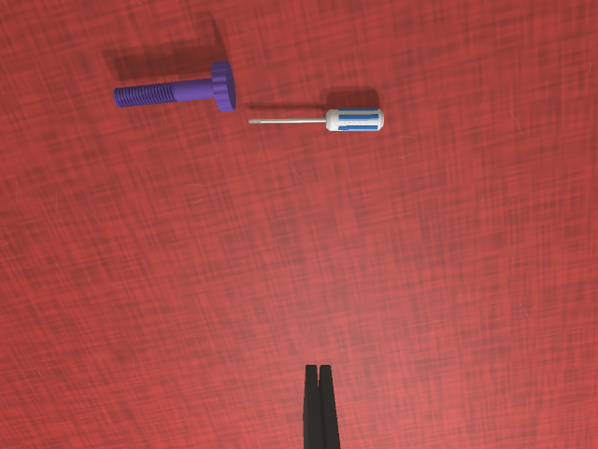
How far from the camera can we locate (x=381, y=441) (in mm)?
526

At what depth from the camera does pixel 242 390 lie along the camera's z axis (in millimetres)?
498

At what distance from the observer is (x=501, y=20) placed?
34.8cm

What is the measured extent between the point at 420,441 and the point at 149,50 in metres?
0.510

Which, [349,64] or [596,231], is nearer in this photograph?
[349,64]

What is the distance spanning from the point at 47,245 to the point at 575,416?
0.604 m

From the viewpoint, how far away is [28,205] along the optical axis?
41.3 centimetres

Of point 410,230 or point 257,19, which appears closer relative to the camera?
point 257,19

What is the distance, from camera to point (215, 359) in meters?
0.481

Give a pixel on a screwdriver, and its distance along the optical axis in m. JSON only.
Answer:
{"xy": [340, 120], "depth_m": 0.361}

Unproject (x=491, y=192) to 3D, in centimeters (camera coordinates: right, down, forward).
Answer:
(17.6, -3.0, 40.3)

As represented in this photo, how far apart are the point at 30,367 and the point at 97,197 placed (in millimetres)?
228

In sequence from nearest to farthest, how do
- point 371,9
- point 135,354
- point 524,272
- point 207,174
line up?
1. point 371,9
2. point 207,174
3. point 524,272
4. point 135,354

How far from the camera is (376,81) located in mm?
367

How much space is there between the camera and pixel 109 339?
0.472 metres

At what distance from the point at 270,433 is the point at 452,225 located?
323 millimetres

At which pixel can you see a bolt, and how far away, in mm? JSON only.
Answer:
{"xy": [184, 90], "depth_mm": 345}

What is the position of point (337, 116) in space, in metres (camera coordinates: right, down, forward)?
(0.032, -0.089, 0.361)

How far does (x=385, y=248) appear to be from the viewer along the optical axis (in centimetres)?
42.7
